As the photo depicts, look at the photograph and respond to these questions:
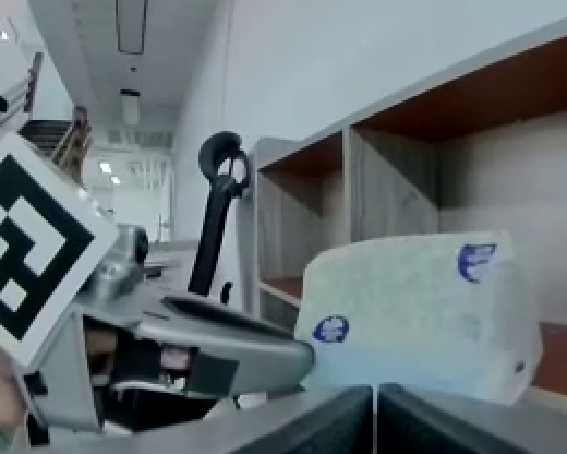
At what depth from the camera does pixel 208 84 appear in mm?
2066

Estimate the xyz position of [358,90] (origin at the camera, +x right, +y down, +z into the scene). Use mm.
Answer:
(122, -237, 533)

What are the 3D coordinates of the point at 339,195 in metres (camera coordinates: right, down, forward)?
(0.100, -0.058, 0.596)

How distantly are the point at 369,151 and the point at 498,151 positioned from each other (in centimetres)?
14.1

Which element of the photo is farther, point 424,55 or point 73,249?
point 424,55

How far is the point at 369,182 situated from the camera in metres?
0.33

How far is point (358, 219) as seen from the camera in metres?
0.33

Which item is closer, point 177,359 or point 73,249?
point 73,249

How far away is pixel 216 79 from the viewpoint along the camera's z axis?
5.915ft

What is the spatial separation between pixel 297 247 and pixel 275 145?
0.658ft

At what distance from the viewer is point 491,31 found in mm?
285

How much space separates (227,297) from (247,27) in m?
1.07

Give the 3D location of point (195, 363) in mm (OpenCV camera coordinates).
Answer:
(-42, 62, 149)

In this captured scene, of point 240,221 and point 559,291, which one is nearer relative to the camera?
point 559,291

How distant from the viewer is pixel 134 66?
3234 millimetres

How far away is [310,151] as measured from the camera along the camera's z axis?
1.467 ft

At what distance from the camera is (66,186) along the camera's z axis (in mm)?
130

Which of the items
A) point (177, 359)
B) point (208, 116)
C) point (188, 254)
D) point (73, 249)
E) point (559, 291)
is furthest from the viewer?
point (208, 116)

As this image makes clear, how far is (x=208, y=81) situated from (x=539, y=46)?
2.19 metres

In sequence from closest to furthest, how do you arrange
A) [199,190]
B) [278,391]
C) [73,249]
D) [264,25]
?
[73,249]
[278,391]
[264,25]
[199,190]

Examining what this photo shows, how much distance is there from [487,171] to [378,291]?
8.95 inches

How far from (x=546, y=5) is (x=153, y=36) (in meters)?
3.23

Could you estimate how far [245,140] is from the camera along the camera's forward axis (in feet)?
3.87
